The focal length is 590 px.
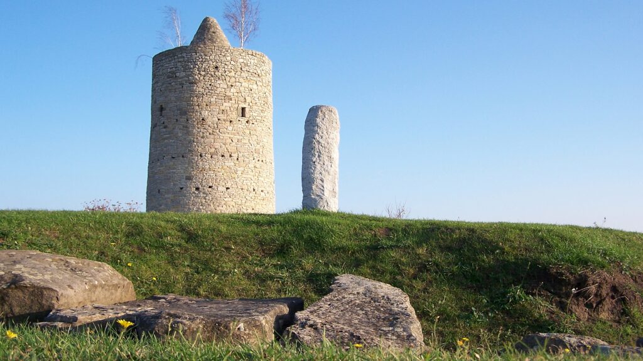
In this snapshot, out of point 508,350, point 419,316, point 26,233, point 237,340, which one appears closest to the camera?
point 508,350

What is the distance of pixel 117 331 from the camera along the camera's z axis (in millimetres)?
5961

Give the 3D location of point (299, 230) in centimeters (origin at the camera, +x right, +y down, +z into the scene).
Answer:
(-45, 101, 1194)

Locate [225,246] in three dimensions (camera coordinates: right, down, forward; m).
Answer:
(-1.86, 1.28, 11.38)

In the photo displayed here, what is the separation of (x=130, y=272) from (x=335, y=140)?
25.6 ft

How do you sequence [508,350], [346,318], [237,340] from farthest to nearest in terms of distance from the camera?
[346,318] > [237,340] > [508,350]

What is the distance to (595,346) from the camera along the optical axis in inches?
237

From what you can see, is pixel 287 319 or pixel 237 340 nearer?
pixel 237 340

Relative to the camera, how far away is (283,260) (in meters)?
10.9

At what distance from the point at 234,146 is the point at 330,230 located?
8.49m

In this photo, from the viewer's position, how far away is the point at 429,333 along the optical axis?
8656mm

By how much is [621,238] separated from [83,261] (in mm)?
11115

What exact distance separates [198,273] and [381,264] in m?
3.25

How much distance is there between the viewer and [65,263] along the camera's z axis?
27.4ft

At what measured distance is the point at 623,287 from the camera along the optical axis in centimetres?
973

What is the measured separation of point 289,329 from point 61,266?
390 cm

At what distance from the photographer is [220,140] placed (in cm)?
1936

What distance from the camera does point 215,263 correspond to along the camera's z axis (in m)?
10.7

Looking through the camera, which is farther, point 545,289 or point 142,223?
point 142,223

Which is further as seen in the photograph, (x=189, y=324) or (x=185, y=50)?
(x=185, y=50)

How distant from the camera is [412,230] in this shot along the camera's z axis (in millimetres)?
11883

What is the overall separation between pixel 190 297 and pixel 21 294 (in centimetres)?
216

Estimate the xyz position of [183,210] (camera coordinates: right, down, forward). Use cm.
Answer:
(-444, 96, 1903)
